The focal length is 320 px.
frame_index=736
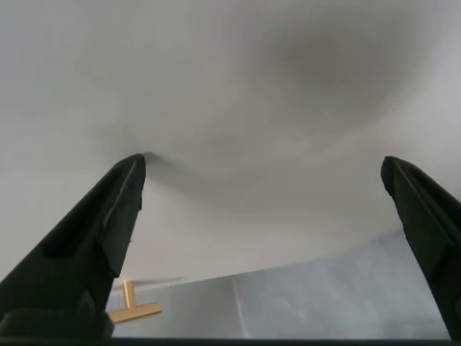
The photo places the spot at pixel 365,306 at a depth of 73.1 cm.
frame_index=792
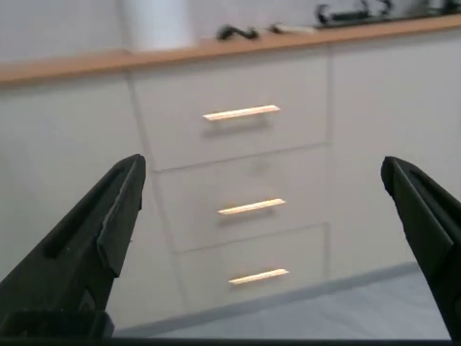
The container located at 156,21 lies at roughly 58.2 cm from the camera.
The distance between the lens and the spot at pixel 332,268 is 93.1 cm.
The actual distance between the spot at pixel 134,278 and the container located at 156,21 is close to 59.9 cm.
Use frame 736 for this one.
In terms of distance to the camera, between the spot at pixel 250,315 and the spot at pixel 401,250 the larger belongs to the spot at pixel 250,315.
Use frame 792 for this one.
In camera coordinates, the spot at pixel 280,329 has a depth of 91.8 cm.
